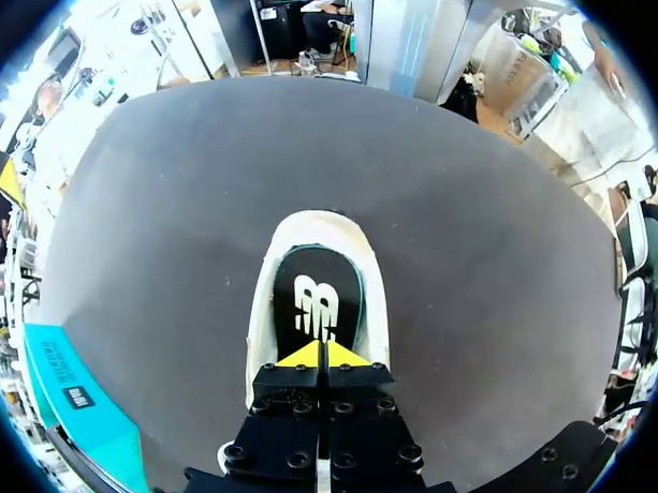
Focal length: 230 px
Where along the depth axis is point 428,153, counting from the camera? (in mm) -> Somewhere near 261 millimetres.
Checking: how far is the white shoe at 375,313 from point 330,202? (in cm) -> Straight line: 14.9 centimetres.
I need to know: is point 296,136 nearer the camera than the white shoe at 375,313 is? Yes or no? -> no
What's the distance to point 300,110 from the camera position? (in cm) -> Close to 28.8 centimetres.
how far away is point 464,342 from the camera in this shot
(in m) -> I'd say 0.201 metres.
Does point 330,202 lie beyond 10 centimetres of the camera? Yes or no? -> yes
